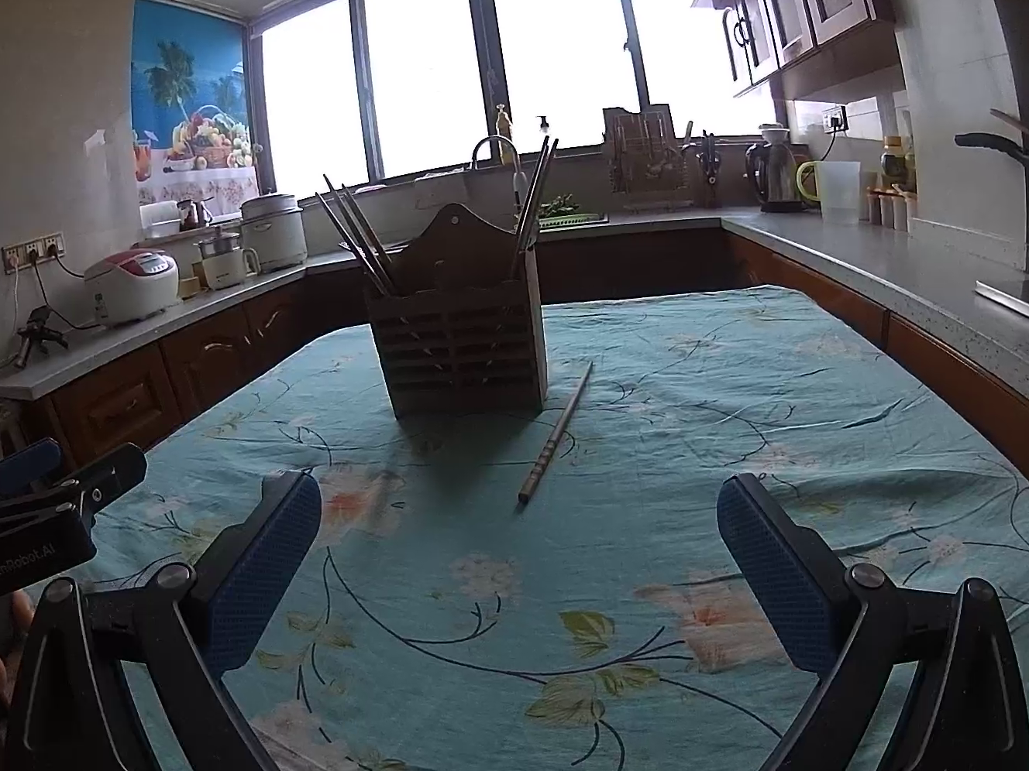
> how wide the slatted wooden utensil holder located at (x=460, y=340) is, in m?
That'd be about 0.152 m.
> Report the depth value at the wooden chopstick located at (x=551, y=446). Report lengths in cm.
I'd say 34.6 cm.
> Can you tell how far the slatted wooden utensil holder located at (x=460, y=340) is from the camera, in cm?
40.6 cm or so.
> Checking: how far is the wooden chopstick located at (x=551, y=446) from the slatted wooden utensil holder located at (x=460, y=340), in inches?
Estimated: 4.8 in.
